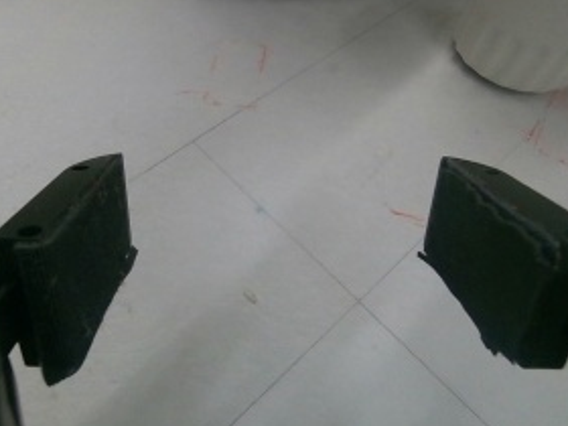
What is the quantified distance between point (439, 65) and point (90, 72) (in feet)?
0.546

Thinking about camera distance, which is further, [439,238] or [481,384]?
[481,384]

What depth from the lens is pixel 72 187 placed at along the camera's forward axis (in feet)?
0.285

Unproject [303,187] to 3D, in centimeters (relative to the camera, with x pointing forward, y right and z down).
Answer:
(17.7, 0.7, -1.0)

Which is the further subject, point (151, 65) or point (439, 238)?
point (151, 65)

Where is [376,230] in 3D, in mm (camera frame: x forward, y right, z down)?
(171, 35, 7)

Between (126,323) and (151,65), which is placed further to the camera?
(151,65)

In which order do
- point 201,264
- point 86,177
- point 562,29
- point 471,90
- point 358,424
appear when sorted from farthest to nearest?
point 471,90 > point 562,29 > point 201,264 > point 358,424 > point 86,177

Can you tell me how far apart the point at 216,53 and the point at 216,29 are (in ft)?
0.059

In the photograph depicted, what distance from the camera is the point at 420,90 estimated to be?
0.213 meters

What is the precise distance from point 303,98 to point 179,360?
0.125 metres

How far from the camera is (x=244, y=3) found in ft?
0.763

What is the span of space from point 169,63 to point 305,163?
0.270 ft

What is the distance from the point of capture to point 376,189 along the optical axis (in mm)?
181

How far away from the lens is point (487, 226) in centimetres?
8.8

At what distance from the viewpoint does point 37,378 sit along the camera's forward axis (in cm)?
12.9

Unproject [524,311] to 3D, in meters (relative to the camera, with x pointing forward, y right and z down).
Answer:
(0.079, 0.042, 0.017)

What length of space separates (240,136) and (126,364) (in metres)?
0.101

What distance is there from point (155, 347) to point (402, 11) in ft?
0.689

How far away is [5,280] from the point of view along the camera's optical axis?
0.073m

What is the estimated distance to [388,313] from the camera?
15.4 centimetres

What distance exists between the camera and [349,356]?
0.475ft

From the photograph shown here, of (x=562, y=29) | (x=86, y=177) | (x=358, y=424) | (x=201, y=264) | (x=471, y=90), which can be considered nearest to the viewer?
(x=86, y=177)
